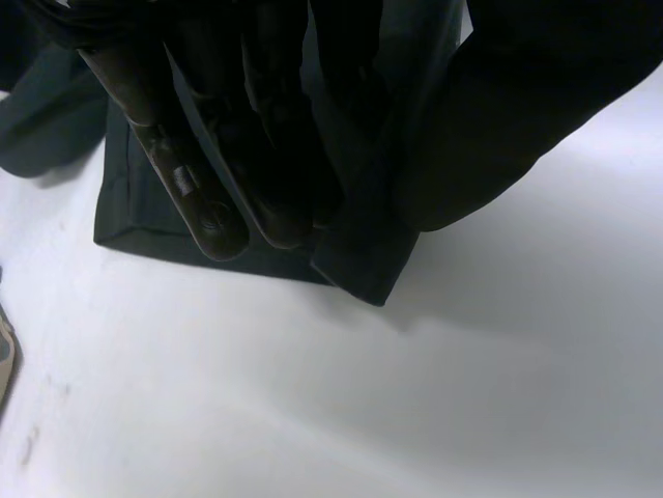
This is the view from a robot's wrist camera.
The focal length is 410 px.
<question>Distance of the surface at [625, 249] from the lens? Use cm.</question>
<answer>approximately 15.0 centimetres</answer>
<question>Calculate the distance from the surface at [625, 174] to the surface at [44, 301]. Use cm.</question>
<answer>approximately 36.5 centimetres</answer>
<question>Is the surface at [44, 301] more distant from the camera than 20 centimetres?</question>
<answer>yes</answer>
